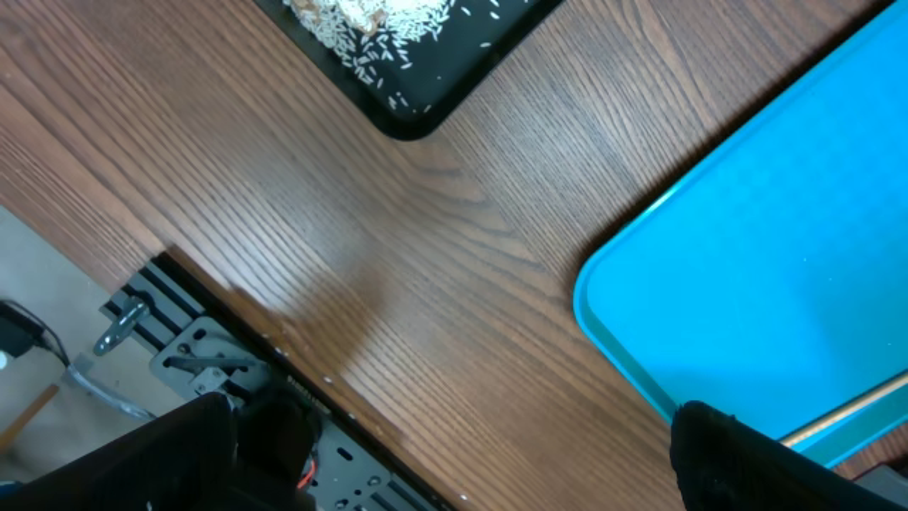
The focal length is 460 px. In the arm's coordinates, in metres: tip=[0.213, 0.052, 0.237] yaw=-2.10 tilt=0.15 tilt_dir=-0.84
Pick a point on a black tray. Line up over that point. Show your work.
Black tray: pixel (451, 63)
Spot straight below the gripper: (440, 195)
Offset right in the picture ≈ 0.008 m
Offset up in the picture ≈ 0.089 m
Picture right, in the arm's axes = (cos(yaw), sin(yaw)) = (cos(-2.10), sin(-2.10)) = (-0.505, -0.863)
Picture up, in the arm's axes = (-sin(yaw), cos(yaw)) = (0.863, -0.505)
Move = offset right × picture right + offset up × picture up = 0.008 × (-0.505, -0.863) + 0.089 × (0.863, -0.505) = (0.073, -0.052) m
New position = tip + move = (0.213, 0.052) + (0.073, -0.052) = (0.286, 0.000) m
Distance to move = √(0.073² + (-0.052)²) = 0.090 m
Lined up already (within 0.02 m)? 0.090 ≥ 0.02, so no
